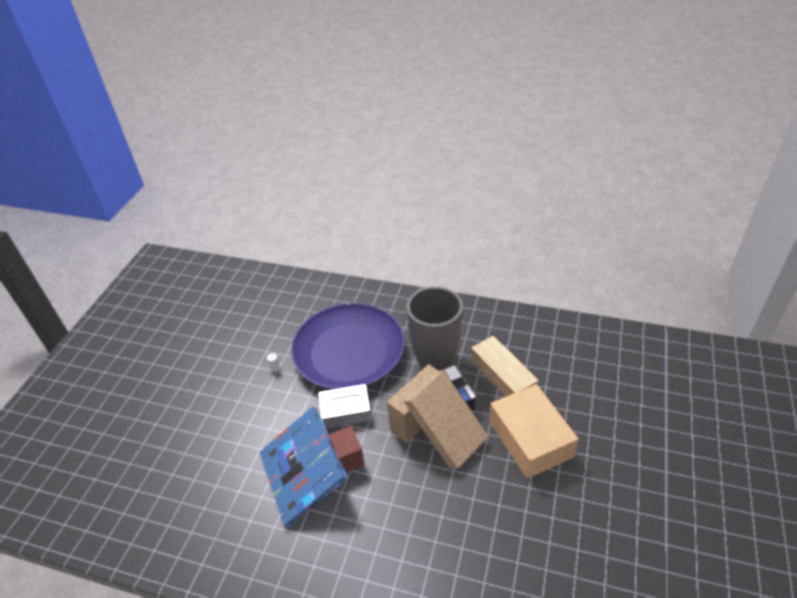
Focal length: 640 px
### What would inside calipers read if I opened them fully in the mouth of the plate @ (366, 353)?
19.7 centimetres

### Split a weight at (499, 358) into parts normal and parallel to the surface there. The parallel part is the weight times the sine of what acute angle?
0 deg

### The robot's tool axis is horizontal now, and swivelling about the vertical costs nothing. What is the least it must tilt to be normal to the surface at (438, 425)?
45 deg

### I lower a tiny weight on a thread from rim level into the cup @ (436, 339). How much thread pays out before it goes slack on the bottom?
13.6 centimetres

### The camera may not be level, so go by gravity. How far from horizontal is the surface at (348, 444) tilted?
0 deg

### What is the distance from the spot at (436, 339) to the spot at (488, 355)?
11.8 centimetres

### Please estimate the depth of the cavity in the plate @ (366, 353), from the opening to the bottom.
2.2 centimetres

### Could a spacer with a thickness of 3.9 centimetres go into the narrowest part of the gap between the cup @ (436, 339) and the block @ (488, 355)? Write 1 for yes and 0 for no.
0

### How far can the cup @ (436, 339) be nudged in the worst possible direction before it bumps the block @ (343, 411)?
10.1 centimetres

